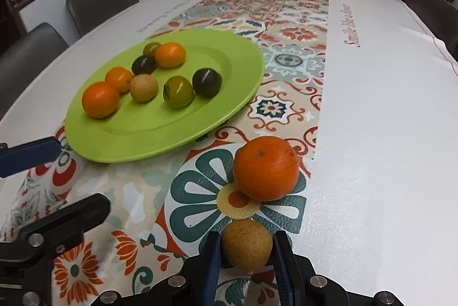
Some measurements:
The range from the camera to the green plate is 15.8 centimetres.
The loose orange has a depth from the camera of 12.7 centimetres.
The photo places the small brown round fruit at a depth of 10.1 centimetres.
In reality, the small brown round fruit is 2.4 centimetres wide.
